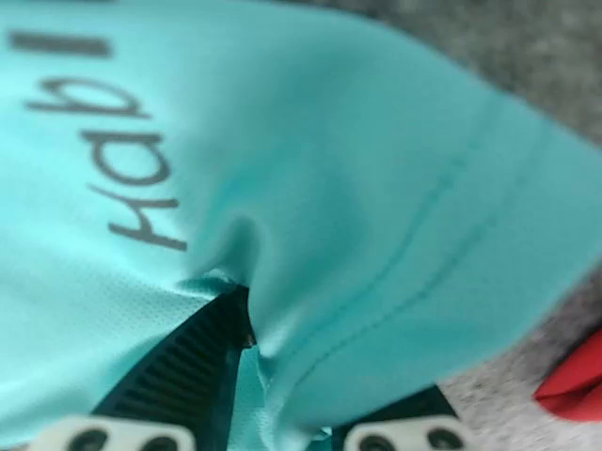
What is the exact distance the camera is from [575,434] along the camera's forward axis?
210 millimetres

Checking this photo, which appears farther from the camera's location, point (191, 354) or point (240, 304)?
point (240, 304)

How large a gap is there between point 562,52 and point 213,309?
0.316 ft

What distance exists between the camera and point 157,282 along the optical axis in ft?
0.426

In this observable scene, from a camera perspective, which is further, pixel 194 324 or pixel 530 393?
pixel 530 393

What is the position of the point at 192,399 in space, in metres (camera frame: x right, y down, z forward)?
(-0.021, 0.036, 0.086)

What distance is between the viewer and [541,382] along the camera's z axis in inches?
6.77

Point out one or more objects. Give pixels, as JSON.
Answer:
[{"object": "teal shirt", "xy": [377, 188]}]

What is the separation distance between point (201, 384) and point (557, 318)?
115 millimetres

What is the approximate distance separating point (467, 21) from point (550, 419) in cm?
19.6

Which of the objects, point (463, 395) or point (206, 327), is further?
point (463, 395)

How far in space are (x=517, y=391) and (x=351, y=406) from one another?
0.126 meters

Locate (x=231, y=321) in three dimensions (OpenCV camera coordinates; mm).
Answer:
(-17, 26, 111)

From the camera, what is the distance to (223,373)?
0.312ft

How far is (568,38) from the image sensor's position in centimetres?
7.8

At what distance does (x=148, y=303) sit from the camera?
0.132 metres

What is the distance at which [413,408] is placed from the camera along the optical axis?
8.3 centimetres

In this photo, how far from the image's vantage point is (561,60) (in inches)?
3.20
